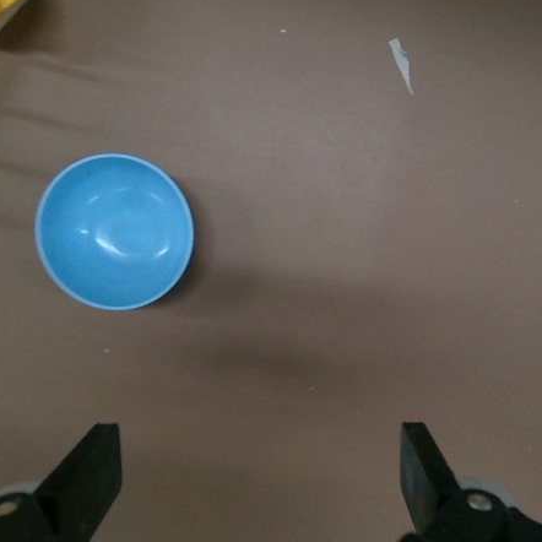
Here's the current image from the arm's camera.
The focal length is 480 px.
Operator: Which way should you move, and how far in each direction, so you point directly at the blue bowl at pixel (114, 220)?
Robot: 15.6 cm left and 6.9 cm up, then it's aligned.
Operator: If the end effector travels 60 cm straight along where it's pointed, does it stop short of the blue bowl at pixel (114, 220)? (yes/no)
Robot: No
